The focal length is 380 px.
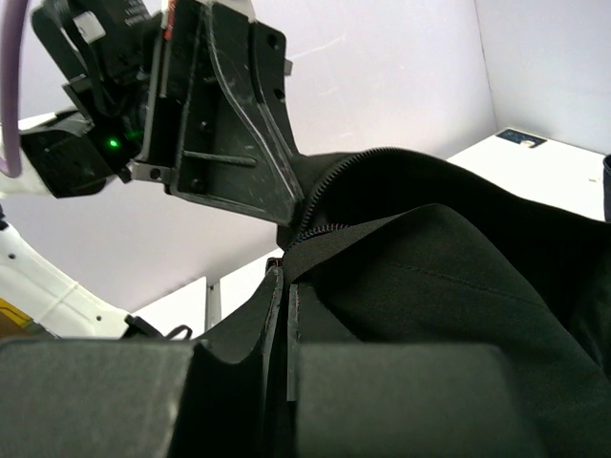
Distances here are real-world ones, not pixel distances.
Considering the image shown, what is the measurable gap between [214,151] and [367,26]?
613 millimetres

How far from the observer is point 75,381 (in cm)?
3.2

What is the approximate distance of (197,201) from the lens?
19.4 centimetres

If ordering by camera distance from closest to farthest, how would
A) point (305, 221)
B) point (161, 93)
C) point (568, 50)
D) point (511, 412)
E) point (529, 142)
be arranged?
point (511, 412) < point (305, 221) < point (161, 93) < point (568, 50) < point (529, 142)

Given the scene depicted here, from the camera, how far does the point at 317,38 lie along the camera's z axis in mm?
676

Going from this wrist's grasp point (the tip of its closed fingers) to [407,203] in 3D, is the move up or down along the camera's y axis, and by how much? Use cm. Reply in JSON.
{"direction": "up", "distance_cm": 3.3}

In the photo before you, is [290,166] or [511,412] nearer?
[511,412]

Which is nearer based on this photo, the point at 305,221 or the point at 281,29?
the point at 305,221

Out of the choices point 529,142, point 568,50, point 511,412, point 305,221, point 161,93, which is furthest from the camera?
point 529,142

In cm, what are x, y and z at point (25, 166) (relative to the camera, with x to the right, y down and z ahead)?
(-22.8, -5.5, 30.0)

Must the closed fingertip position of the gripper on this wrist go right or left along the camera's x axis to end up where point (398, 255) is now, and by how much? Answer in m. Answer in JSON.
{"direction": "right", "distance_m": 0.043}

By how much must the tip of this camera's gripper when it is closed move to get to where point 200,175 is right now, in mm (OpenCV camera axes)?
(-51, -49, 53)

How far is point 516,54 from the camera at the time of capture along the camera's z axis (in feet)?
2.222

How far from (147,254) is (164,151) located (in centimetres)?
64.3

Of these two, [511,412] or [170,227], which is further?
[170,227]

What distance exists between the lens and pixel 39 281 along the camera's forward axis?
436 mm

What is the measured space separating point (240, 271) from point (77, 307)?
1.198ft

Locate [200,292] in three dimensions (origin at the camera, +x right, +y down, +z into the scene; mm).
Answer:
(-220, 121, 783)

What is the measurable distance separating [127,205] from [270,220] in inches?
26.10

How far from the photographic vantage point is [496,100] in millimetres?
791

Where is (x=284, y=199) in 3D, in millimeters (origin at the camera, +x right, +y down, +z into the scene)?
(-9, -15, 160)

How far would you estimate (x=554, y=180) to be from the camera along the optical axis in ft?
1.979

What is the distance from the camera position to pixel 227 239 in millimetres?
815

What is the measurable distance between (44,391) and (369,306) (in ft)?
0.391

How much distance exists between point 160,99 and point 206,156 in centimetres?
4.0

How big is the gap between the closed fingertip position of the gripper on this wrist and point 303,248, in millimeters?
14

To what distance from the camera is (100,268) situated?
0.781 metres
